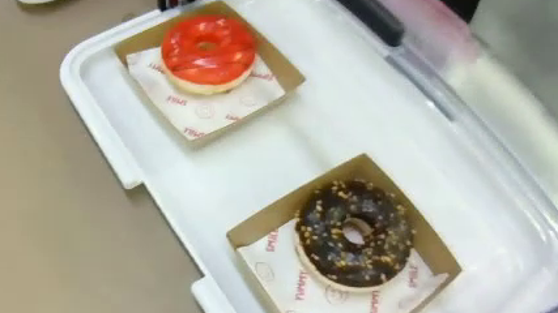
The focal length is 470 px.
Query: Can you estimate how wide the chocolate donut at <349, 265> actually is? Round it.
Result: Probably around 4 in.
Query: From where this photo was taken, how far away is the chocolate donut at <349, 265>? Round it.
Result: 13 in from the camera.
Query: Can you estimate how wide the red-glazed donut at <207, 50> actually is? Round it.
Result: Somewhere near 3 in.
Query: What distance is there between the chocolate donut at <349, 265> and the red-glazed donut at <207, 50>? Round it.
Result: ~10 in
